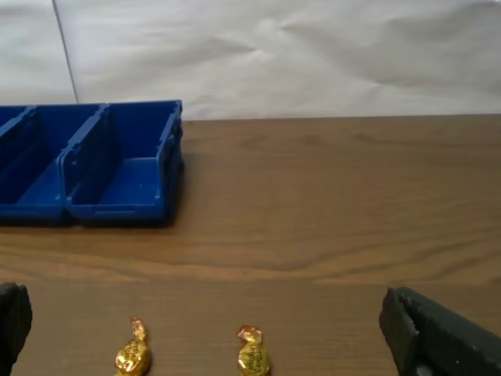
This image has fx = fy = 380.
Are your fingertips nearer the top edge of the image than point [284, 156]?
No.
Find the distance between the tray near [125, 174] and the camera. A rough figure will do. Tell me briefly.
Close to 48 cm.
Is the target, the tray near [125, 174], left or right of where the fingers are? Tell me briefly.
Left, that's it.
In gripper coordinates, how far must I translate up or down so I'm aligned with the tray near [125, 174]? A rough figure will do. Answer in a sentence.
Shift 16 cm down.
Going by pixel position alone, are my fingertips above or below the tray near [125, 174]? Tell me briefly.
The fingertips appear below the tray near [125, 174] in the image.
